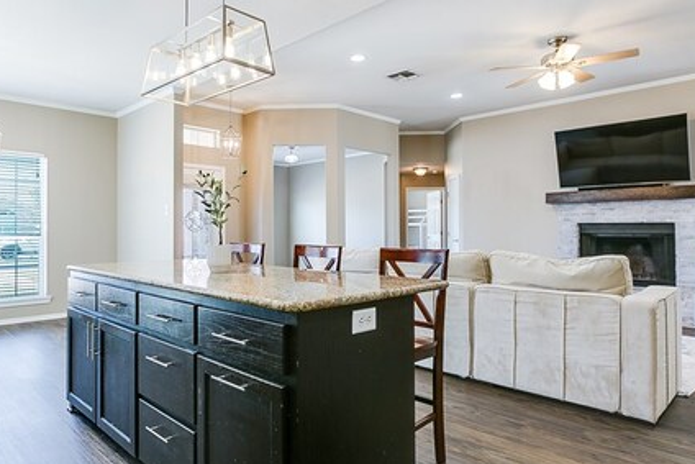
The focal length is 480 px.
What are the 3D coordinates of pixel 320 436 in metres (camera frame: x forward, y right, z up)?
(1.57, -0.09, -0.66)

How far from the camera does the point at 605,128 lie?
6.60m

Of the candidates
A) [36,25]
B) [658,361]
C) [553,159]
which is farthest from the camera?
[553,159]

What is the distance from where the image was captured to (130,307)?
228cm

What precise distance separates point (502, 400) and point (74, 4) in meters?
4.13

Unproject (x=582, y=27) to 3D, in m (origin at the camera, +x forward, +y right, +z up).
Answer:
(4.41, 2.02, 1.79)

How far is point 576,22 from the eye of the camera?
4.29 m

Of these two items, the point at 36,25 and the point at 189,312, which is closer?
the point at 189,312

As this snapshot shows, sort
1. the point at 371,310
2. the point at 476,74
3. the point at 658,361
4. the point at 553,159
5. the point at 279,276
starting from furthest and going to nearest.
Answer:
the point at 553,159 > the point at 476,74 > the point at 658,361 > the point at 279,276 > the point at 371,310

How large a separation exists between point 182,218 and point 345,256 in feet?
8.79

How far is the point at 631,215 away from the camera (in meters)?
6.56

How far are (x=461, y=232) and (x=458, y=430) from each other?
556 centimetres

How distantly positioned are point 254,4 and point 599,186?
5248 millimetres

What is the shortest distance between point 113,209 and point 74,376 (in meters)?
4.20

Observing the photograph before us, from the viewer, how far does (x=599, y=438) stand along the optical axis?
9.38 feet

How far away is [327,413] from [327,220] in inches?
202

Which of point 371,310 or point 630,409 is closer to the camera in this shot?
point 371,310

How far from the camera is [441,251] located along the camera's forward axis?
2.70m

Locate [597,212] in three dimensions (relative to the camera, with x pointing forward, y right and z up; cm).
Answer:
(679, 326, 27)

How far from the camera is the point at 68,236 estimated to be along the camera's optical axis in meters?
6.04

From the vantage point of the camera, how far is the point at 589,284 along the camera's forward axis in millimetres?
3242

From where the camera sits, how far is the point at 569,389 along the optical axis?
3.28 metres

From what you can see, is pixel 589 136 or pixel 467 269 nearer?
pixel 467 269
